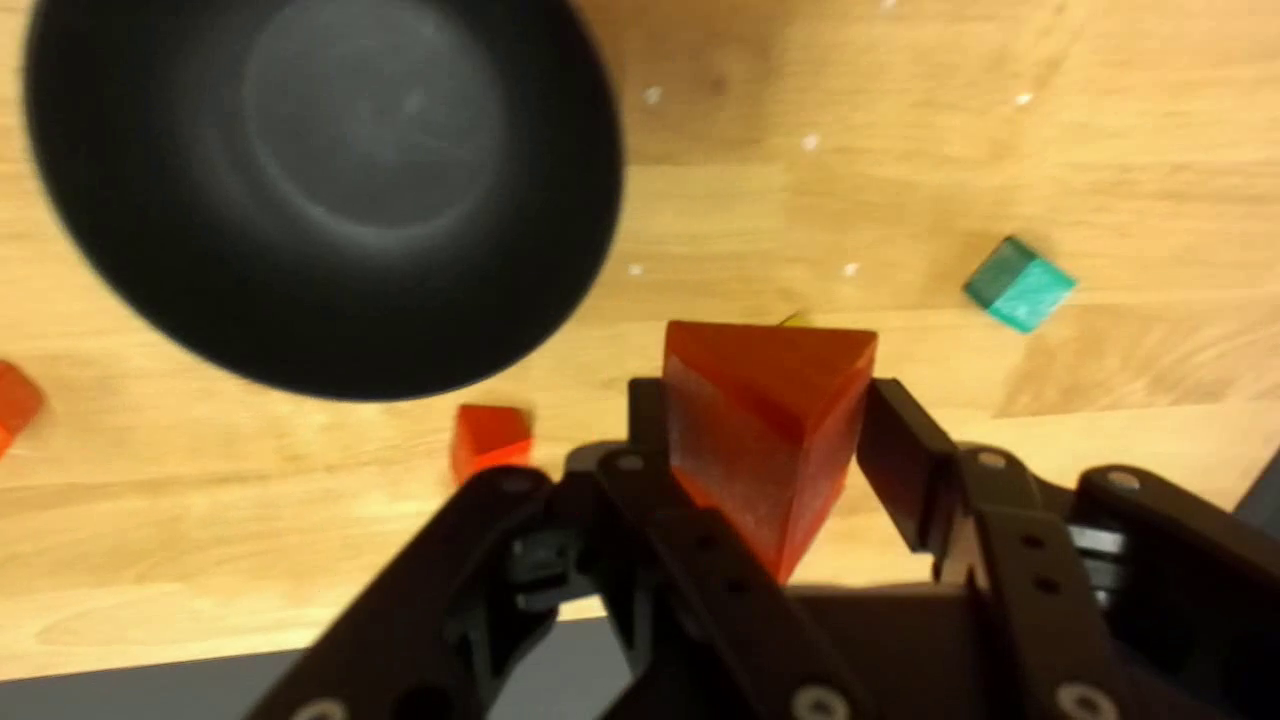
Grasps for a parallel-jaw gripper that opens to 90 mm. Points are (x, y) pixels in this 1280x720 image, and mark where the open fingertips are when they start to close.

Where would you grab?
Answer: [[993, 209], [1023, 340]]

